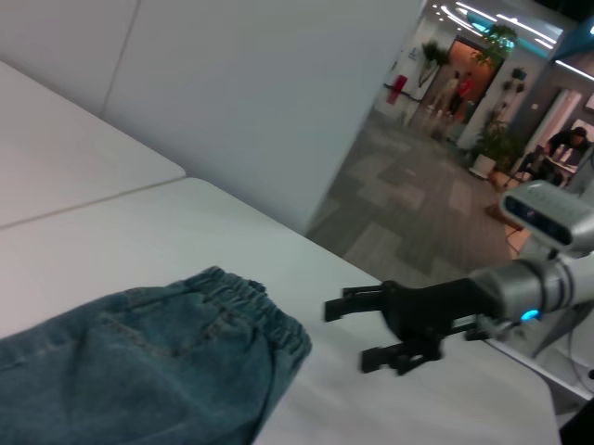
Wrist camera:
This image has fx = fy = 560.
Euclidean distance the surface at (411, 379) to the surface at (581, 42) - 213.4 in
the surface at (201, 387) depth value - 17.3 in
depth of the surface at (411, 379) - 23.7 in
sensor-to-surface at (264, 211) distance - 34.5 in
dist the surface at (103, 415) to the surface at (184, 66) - 24.6 in
